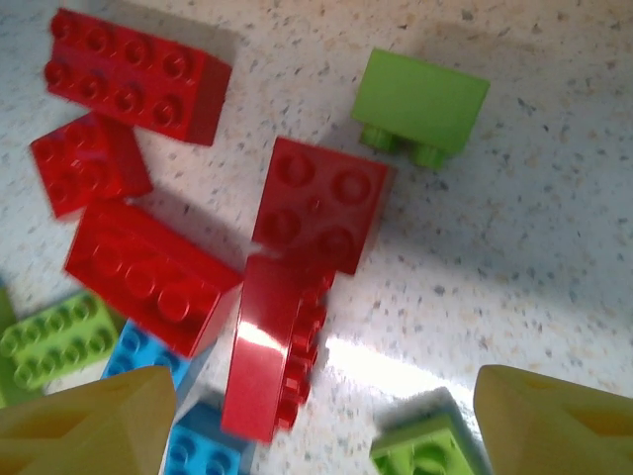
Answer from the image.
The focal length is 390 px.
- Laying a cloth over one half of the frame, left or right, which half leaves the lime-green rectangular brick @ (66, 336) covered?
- Left.
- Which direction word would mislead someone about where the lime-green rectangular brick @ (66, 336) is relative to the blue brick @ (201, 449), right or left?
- Right.
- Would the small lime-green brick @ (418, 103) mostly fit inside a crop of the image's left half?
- No.
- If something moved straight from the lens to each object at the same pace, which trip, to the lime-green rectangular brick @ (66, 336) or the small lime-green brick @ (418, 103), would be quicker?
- The small lime-green brick.
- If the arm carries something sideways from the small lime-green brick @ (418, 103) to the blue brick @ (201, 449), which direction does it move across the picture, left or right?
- Left.
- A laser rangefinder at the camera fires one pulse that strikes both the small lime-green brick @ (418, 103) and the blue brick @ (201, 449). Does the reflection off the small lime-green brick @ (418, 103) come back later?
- No.
